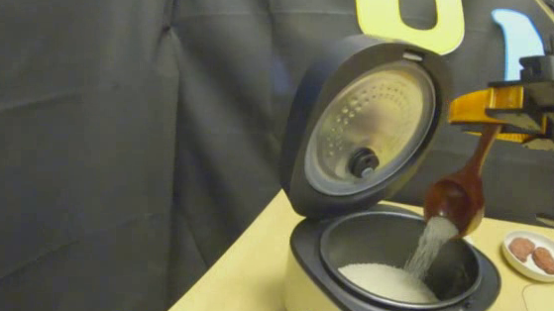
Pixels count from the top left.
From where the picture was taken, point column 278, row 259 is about 0.623 meters away.
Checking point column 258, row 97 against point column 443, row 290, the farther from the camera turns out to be point column 258, row 97.
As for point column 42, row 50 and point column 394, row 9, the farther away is point column 394, row 9.
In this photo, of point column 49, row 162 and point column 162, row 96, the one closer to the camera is point column 49, row 162.
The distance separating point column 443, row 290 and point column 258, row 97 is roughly 0.768 meters.
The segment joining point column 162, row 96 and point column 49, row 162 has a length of 0.404 meters.
